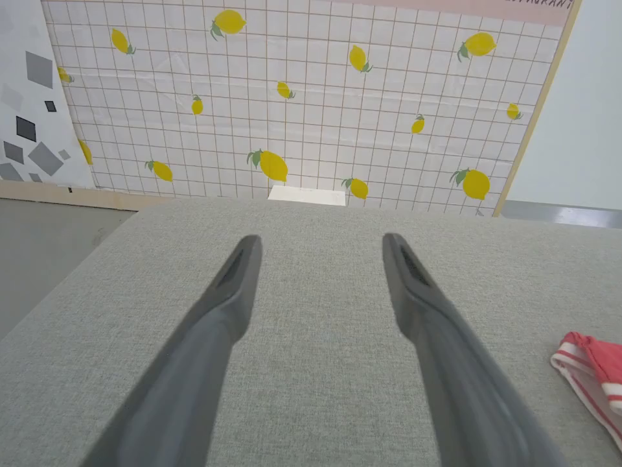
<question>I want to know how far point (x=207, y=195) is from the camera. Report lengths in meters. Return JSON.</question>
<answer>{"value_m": 1.006}</answer>
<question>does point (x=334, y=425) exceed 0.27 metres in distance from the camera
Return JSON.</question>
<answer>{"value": false}</answer>
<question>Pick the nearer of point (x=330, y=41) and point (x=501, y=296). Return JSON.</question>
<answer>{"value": "point (x=501, y=296)"}</answer>
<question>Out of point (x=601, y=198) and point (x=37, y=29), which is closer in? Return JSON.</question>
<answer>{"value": "point (x=37, y=29)"}</answer>
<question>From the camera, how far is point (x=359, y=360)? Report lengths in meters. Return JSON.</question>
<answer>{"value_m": 0.232}</answer>
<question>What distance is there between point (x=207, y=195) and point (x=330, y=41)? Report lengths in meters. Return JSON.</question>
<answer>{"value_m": 0.572}</answer>
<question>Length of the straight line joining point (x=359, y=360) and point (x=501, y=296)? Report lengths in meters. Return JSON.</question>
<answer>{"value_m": 0.155}</answer>
